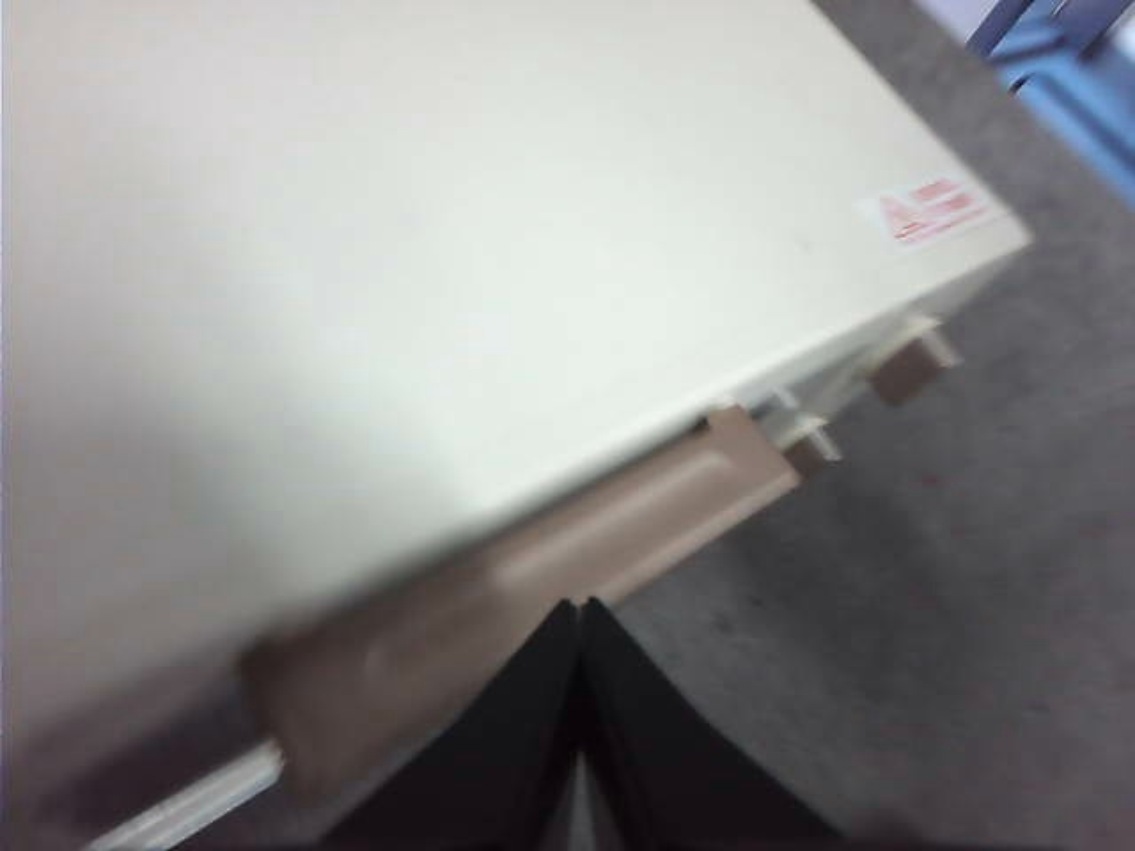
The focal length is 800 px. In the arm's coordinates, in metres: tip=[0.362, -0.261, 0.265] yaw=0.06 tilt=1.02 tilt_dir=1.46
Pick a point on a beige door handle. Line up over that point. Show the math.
Beige door handle: pixel (532, 577)
Spot straight below the gripper: (549, 674)
Gap right in the image ≈ 0.000 m
Gap up in the image ≈ 0.026 m
Image right, in the arm's axes = (cos(yaw), sin(yaw)) = (cos(0.06), sin(0.06)) = (0.998, 0.060)
Image up, in the arm's axes = (-sin(yaw), cos(yaw)) = (-0.060, 0.998)
Move = gap right × image right + gap up × image up = 0.000 × (0.998, 0.060) + 0.026 × (-0.060, 0.998) = (-0.002, 0.026) m
Goal = tip + move = (0.362, -0.261) + (-0.002, 0.026) = (0.360, -0.235) m
Distance to move = √((-0.002)² + 0.026²) = 0.026 m
Lined up to begin with (within 0.02 m)? 0.026 ≥ 0.02, so no
